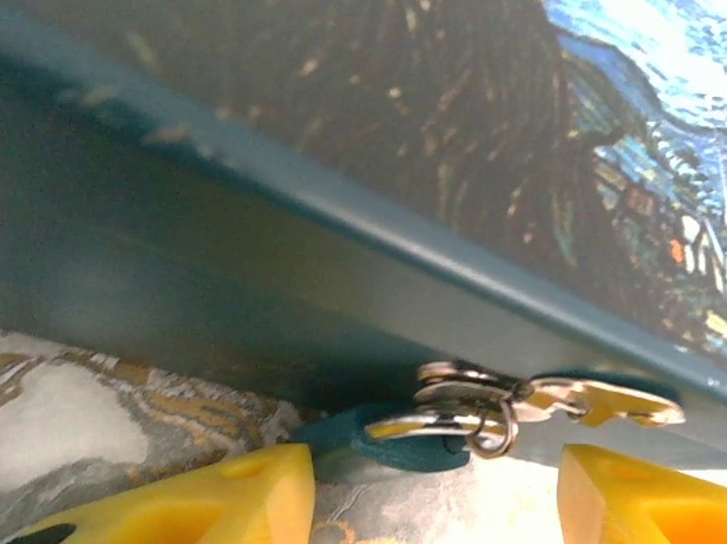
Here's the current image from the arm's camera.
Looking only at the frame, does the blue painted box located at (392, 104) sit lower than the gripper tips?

No.

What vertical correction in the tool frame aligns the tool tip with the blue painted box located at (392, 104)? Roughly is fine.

Up by 0.06 metres.

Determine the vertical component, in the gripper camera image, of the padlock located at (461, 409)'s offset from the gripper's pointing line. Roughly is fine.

Up by 0.02 metres.

